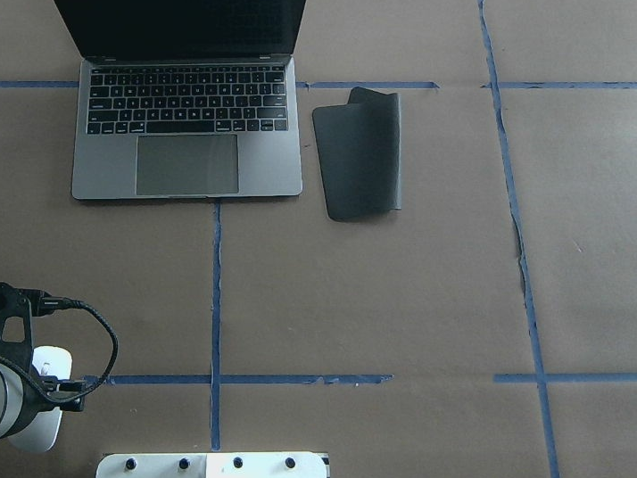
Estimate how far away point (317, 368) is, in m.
0.762
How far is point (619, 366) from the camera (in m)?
0.766
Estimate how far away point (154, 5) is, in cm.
92.9
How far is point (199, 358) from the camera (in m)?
0.764
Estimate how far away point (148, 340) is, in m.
0.768
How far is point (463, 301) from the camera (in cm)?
79.2
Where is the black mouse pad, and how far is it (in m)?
(359, 138), 0.862 m
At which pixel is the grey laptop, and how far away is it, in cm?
(186, 88), 89.0 cm
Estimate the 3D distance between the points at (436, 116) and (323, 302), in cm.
31.4
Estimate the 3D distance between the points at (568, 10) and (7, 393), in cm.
91.8
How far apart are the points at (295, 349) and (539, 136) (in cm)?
45.1
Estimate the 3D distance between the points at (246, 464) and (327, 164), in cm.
38.7
